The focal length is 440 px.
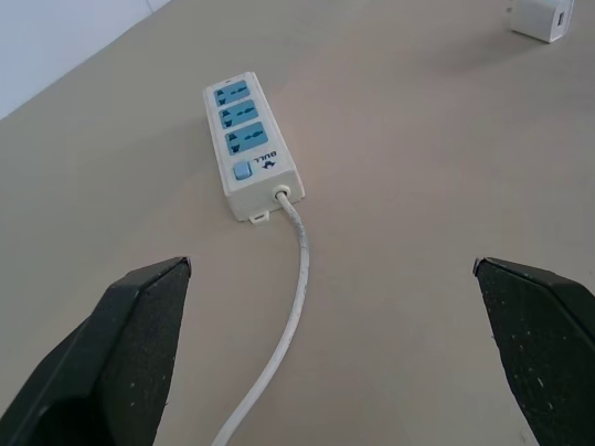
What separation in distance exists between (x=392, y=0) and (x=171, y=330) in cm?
51.5

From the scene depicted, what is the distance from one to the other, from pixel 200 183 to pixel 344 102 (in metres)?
0.15

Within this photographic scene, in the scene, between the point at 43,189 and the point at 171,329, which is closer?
the point at 171,329

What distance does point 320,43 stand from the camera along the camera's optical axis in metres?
0.47

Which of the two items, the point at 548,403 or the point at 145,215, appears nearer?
the point at 548,403

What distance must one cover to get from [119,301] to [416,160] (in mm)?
292

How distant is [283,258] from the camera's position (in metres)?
0.30

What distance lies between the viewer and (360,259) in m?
0.28

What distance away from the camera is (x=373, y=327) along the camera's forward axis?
0.812 ft

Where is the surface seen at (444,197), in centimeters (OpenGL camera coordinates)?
(10.1, 1.8, -30.1)

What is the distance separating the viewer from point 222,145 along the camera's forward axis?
1.113 feet

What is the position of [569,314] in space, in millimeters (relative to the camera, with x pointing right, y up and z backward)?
(44, -15, -70)

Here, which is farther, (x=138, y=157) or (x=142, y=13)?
(x=142, y=13)

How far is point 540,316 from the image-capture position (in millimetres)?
77

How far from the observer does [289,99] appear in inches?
16.44

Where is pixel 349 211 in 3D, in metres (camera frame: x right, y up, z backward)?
(0.037, 0.008, -0.312)

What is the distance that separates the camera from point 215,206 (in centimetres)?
34.8

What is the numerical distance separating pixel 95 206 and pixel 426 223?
0.28 m

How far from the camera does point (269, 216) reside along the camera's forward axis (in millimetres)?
327

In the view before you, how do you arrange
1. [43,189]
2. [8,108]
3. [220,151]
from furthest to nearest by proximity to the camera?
[8,108], [43,189], [220,151]

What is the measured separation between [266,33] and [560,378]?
51.6cm

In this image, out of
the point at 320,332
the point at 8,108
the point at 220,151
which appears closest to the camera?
the point at 320,332

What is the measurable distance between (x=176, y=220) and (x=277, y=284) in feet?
0.38
